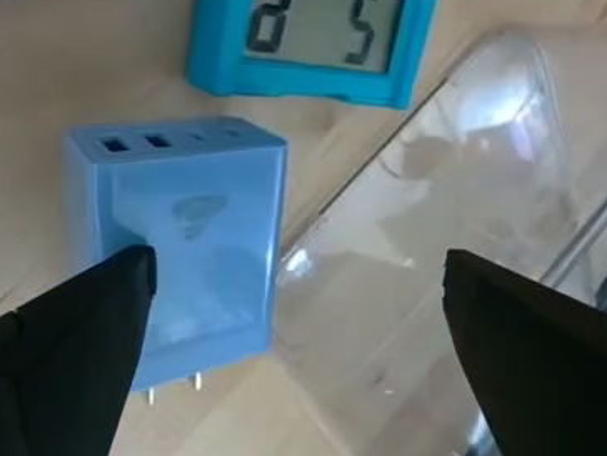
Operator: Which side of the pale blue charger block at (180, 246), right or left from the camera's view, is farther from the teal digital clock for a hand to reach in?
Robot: Left.
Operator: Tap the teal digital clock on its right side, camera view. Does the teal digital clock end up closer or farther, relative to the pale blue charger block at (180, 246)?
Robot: Closer.
